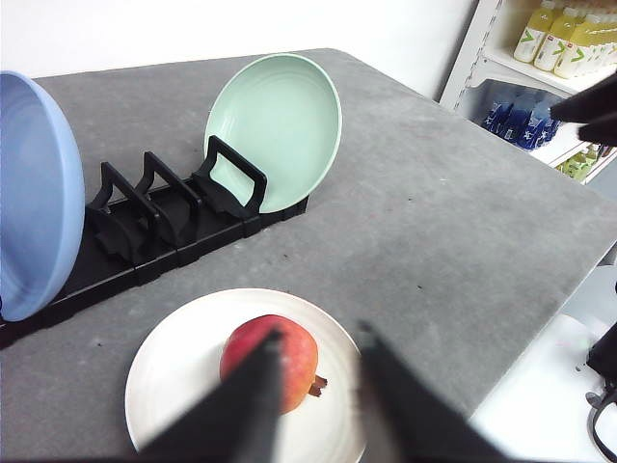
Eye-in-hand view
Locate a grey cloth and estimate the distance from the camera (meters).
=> The camera can't see the grey cloth from here.
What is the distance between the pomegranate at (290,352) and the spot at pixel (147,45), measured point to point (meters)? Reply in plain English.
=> Measured point to point, the pomegranate at (290,352) and the spot at pixel (147,45) are 0.913 metres apart.
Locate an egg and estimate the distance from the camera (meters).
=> I don't see the egg anywhere in the frame.
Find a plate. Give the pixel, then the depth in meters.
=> (184,367), 0.385 metres
